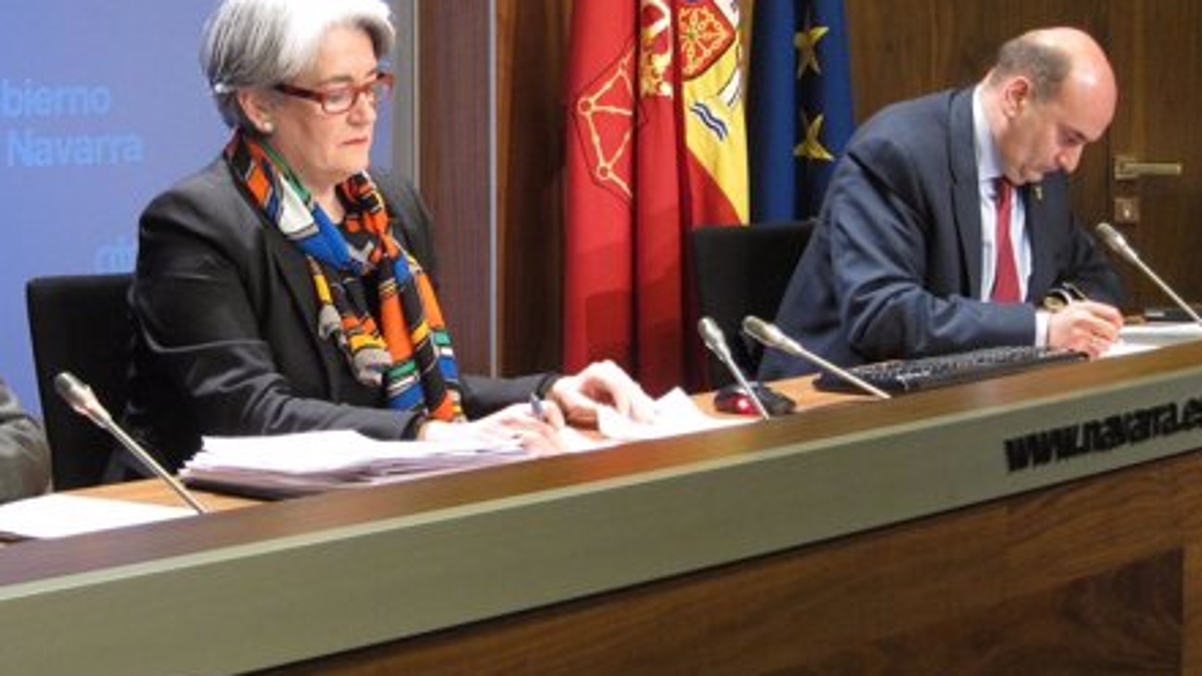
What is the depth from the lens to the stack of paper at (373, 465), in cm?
260.0
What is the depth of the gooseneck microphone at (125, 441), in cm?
240.1
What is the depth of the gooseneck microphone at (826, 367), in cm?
298.0
